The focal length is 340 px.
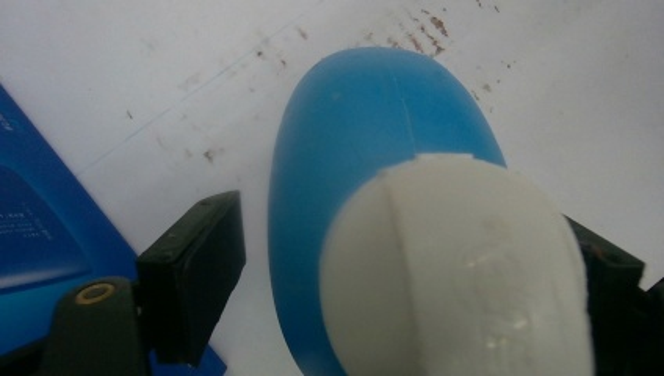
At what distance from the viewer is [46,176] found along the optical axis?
0.19 m

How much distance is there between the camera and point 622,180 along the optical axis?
0.788 feet

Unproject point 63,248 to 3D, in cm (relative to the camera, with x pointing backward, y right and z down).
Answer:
(-16.3, -13.0, 2.9)

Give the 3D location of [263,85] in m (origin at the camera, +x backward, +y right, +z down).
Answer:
(-0.226, -0.046, -0.069)

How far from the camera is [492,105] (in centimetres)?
23.6

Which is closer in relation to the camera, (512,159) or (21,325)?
(21,325)

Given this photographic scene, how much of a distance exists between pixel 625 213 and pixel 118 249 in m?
0.34

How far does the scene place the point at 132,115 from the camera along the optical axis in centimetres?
22.1

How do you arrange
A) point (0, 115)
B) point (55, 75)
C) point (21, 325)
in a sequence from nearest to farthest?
point (21, 325), point (0, 115), point (55, 75)

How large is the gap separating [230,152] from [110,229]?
3.45 inches

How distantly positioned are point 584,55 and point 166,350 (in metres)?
0.30

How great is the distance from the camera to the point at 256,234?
8.77 inches

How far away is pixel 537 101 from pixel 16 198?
1.020ft

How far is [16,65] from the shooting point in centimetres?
21.8

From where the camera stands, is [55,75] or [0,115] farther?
[55,75]

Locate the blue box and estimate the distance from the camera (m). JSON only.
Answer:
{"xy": [32, 235], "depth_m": 0.151}

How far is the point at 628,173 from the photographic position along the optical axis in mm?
241

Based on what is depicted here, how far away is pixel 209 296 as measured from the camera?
0.251 ft
